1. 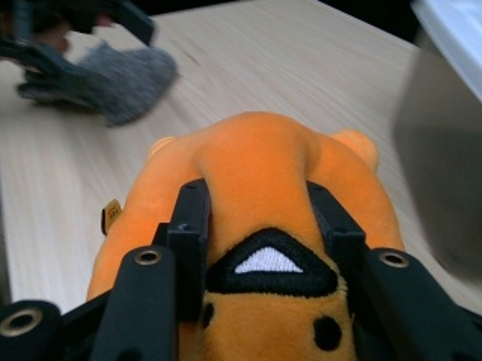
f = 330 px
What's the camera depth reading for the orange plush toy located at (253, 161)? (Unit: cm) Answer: 9.4 cm
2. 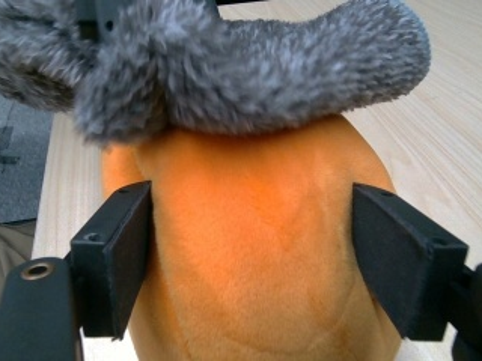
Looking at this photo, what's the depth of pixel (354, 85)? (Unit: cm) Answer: 10.1 cm
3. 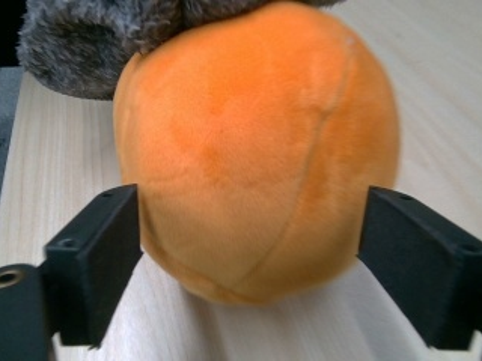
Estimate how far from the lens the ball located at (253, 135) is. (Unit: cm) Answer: 10.7 cm
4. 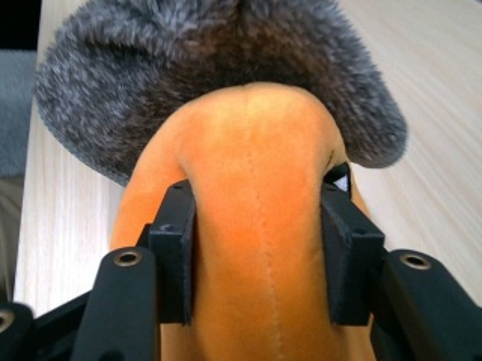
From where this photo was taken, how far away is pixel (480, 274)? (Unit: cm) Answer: 21.9 cm
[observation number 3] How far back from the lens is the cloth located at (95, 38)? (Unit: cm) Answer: 14.0 cm
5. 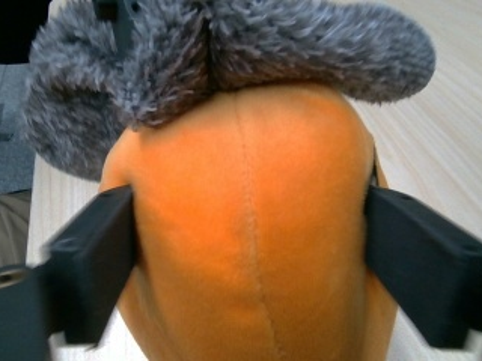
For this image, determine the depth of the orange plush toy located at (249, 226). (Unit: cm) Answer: 7.6 cm
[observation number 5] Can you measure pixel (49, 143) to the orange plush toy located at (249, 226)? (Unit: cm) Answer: 10.7 cm
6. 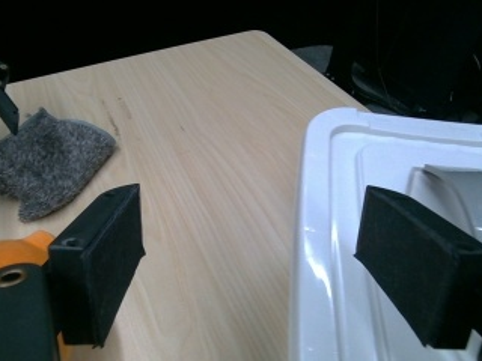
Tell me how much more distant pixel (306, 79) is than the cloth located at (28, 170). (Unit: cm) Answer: 21.3 cm
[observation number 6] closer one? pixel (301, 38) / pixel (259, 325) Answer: pixel (259, 325)
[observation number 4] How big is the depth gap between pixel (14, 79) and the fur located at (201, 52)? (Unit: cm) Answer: 119.2 cm
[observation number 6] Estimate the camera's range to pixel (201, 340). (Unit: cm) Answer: 26.0 cm
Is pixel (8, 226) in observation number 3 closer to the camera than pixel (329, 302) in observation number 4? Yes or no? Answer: no
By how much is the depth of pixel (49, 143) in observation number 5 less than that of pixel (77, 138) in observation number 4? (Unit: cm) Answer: 2.3 cm
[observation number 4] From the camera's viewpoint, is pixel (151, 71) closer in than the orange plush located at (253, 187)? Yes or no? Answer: no
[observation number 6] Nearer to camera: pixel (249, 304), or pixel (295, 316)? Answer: pixel (295, 316)
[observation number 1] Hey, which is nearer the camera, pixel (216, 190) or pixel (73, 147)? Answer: pixel (216, 190)
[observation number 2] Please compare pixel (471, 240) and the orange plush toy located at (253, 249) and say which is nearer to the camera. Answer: the orange plush toy located at (253, 249)
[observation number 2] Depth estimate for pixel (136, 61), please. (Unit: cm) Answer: 7.7 cm
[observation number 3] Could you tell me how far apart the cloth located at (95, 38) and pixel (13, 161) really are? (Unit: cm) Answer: 11.9 cm
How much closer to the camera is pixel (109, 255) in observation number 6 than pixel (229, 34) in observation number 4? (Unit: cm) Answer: 4.0 cm
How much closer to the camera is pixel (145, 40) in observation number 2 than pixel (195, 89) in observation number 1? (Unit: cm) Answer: 33.8 cm
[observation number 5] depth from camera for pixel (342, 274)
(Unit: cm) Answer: 8.4 cm
